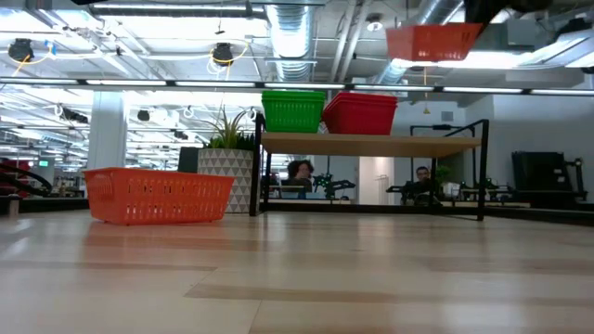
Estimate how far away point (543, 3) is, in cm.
44.8
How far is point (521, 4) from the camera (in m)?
0.50
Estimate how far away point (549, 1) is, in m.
0.45
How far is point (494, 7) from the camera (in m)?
0.45
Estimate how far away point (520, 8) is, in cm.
50.0
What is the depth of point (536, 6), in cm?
47.6
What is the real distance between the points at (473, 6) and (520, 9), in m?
0.10
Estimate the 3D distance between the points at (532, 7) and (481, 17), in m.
0.10
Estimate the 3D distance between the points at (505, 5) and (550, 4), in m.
0.07
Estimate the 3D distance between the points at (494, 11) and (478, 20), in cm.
2.3
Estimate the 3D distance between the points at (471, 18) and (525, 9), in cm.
11.3
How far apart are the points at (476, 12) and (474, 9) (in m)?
0.01
